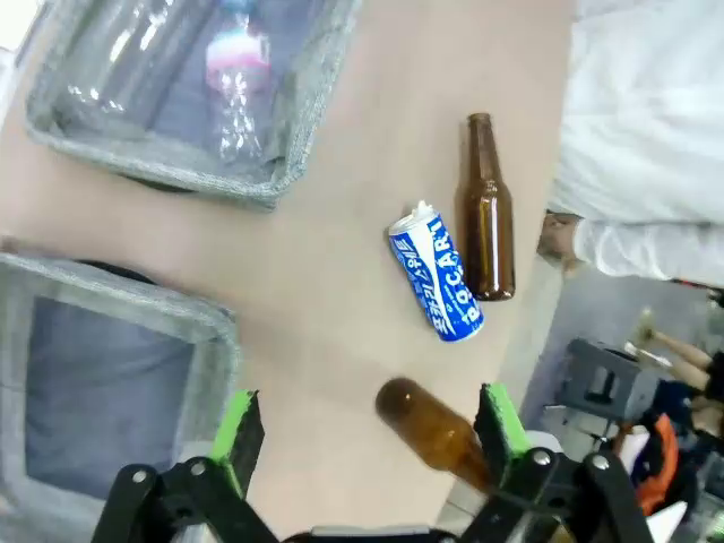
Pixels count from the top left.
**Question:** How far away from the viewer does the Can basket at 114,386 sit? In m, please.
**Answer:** around 0.314 metres

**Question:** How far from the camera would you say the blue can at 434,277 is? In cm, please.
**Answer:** around 37.6 centimetres

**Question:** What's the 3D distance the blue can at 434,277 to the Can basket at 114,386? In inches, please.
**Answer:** around 12.3 inches

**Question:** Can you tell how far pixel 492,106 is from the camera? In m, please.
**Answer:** around 0.426 metres

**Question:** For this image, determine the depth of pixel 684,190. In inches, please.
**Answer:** around 16.6 inches

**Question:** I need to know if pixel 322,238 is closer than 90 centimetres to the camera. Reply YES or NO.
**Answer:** YES

